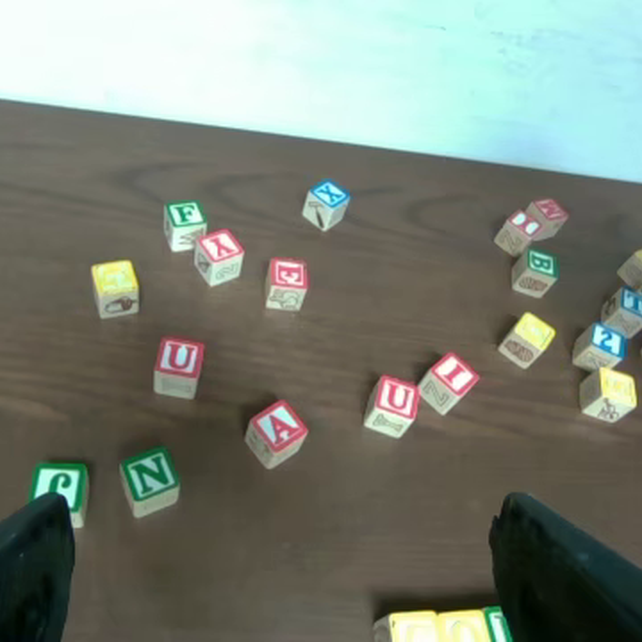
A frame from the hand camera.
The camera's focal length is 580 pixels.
Operator: If you cropped rows off the top of the photo one at a time, which of the red-lettered cube at (277, 428) or the green-lettered cube at (186, 222) would disappear first?
Robot: the green-lettered cube
Operator: Which way would a fan aimed from the green-edged cube at (150, 475) at the red-lettered cube at (277, 428) push the air, left or right as seen by the camera?
Robot: right
Operator: Which way would you flick the red-lettered cube at (277, 428), left or right from the camera's view, to widen its gap to the green-edged cube at (150, 475)?
Robot: right
